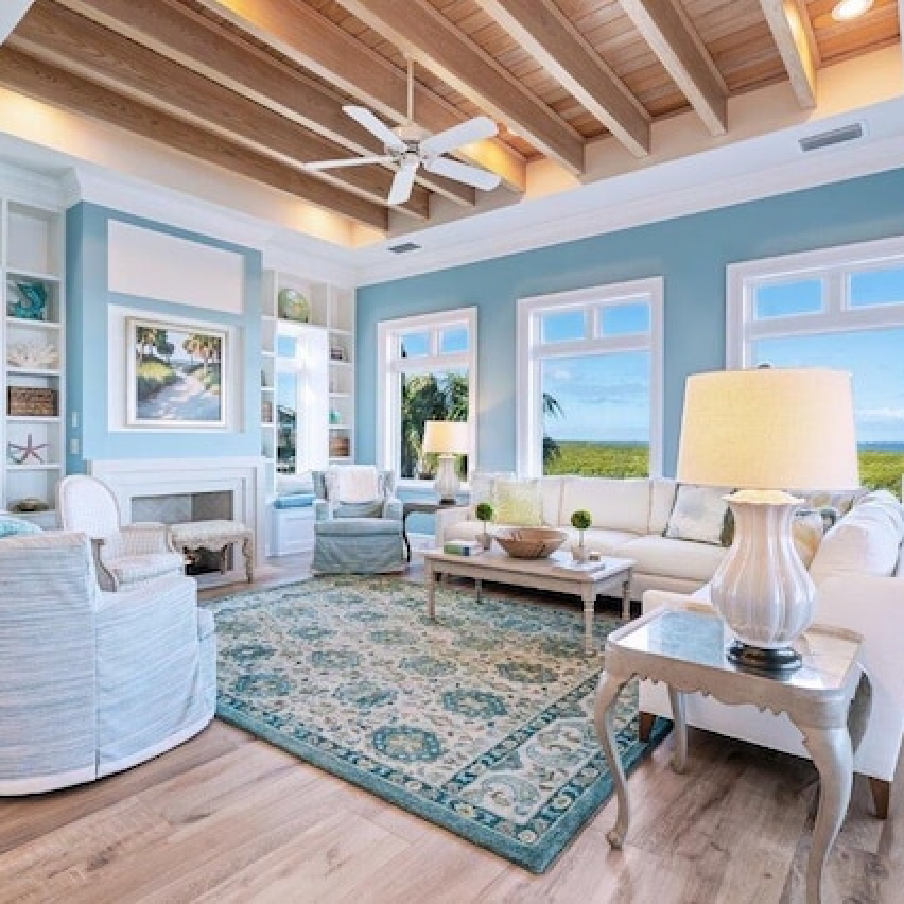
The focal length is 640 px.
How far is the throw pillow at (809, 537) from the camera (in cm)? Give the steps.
Opposite edges: (812, 509), (805, 567)
Physical size ≈ 24.6 cm
Size in the image = √((812 - 805)² + (567 - 509)²) = 58 px
Depth = focal length × physical size / size in the image = 640 × 24.6 / 58 = 271.4 cm
